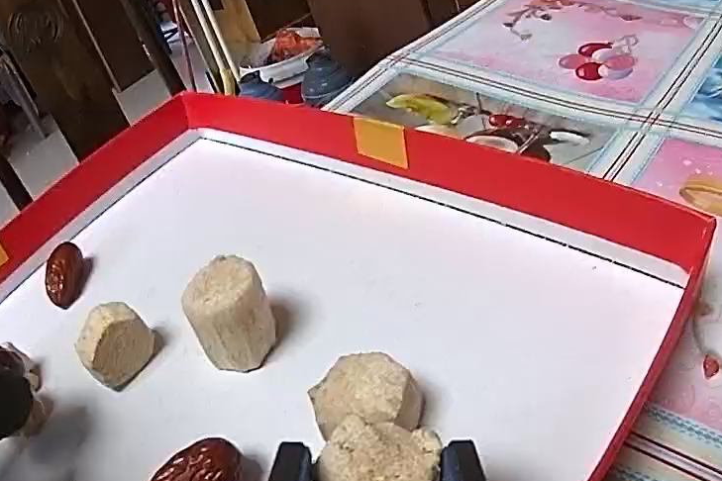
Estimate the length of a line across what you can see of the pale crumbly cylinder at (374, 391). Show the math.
Physical size ~ 2.6 cm
Endpoints: (311, 399), (418, 387)
Apparent size = sqrt((418 - 311)**2 + (399 - 387)**2) = 108 px
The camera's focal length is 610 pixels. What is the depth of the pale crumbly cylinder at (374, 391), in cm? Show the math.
Depth = focal length * physical size / apparent size = 610 * 2.6 / 108 = 14.7 cm
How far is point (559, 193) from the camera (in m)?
0.178
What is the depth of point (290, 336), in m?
0.188
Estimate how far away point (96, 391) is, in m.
0.192
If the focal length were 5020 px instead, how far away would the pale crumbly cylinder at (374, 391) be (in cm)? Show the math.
Depth = focal length * physical size / apparent size = 5020 * 2.6 / 108 = 120.9 cm
